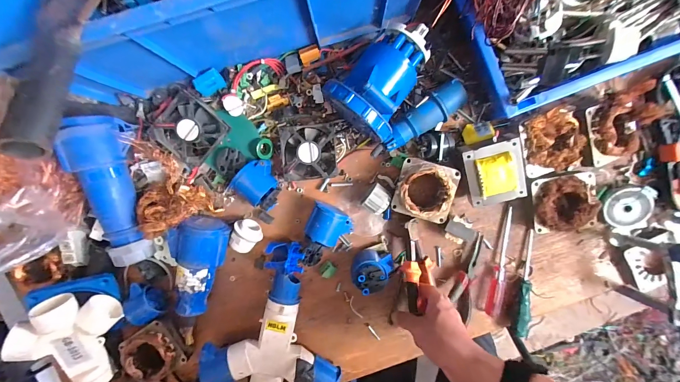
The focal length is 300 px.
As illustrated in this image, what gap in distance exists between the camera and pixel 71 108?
0.444 metres

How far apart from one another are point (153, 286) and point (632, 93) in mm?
740

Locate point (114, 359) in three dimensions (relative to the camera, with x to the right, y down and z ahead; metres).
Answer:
(-0.352, 0.263, 0.467)

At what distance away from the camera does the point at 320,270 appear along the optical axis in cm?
47.9

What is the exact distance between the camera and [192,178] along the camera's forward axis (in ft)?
1.548

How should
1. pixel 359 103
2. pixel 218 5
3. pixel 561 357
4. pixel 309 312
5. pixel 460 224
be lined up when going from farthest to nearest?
1. pixel 561 357
2. pixel 309 312
3. pixel 460 224
4. pixel 359 103
5. pixel 218 5

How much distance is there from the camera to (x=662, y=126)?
0.434m

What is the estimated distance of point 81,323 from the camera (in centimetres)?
41.5

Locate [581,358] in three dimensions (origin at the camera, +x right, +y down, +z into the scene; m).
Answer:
(0.984, 0.684, 1.224)

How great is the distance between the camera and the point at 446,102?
0.412 metres

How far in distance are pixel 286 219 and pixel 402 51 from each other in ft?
0.968

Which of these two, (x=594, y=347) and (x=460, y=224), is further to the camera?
(x=594, y=347)

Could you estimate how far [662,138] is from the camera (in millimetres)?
434

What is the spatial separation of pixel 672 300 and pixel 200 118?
27.59 inches

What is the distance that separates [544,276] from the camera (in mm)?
478

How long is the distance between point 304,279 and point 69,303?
0.326 meters

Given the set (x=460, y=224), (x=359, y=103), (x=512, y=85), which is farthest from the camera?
(x=460, y=224)

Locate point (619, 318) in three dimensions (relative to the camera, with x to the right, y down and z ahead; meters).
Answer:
(1.096, 0.499, 1.176)

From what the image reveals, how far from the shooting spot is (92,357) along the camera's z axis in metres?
0.434

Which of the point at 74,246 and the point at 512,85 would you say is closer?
the point at 512,85

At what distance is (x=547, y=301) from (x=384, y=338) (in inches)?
10.68

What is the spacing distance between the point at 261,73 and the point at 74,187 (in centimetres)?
31.0

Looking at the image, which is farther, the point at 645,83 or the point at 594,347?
the point at 594,347
